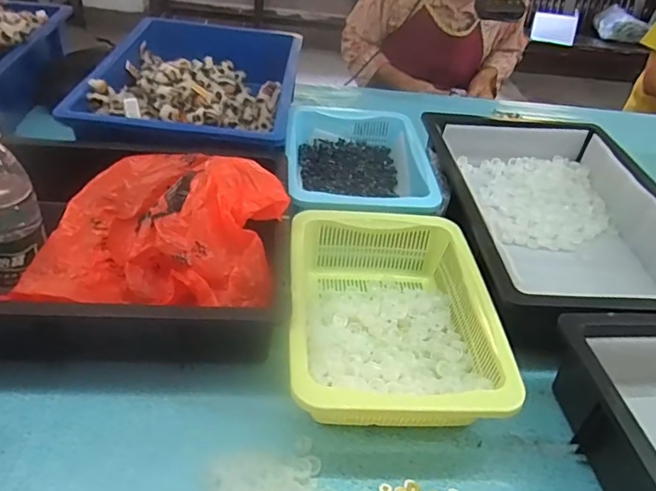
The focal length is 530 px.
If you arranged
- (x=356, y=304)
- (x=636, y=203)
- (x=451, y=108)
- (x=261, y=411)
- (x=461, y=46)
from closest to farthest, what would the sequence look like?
(x=261, y=411) → (x=356, y=304) → (x=636, y=203) → (x=451, y=108) → (x=461, y=46)

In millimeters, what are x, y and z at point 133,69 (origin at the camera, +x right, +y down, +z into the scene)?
(-347, -316, 940)

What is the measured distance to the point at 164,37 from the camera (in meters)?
1.10

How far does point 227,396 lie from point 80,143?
45.2 cm

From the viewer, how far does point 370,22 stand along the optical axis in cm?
141.2

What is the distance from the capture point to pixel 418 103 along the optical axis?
1.20 m

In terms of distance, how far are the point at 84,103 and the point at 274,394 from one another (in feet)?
1.72

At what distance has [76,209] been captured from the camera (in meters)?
0.56

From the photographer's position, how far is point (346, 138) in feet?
2.97

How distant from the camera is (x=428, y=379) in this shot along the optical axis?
518 millimetres

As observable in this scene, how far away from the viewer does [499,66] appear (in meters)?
1.51

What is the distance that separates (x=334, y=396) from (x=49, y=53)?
93.5cm

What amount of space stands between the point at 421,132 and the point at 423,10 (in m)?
0.66

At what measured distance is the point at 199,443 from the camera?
469 mm

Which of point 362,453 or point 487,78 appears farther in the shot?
point 487,78

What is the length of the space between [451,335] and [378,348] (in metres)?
0.09

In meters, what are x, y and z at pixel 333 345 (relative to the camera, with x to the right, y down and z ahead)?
(0.006, 0.104, 0.549)

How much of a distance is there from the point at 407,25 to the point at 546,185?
27.78 inches

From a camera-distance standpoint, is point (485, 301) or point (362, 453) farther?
point (485, 301)

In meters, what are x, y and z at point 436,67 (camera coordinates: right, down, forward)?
(0.298, -0.492, 1.456)

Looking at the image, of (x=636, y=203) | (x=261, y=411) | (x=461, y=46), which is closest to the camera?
(x=261, y=411)

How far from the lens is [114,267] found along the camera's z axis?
55.4 centimetres

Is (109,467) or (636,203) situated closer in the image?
(109,467)
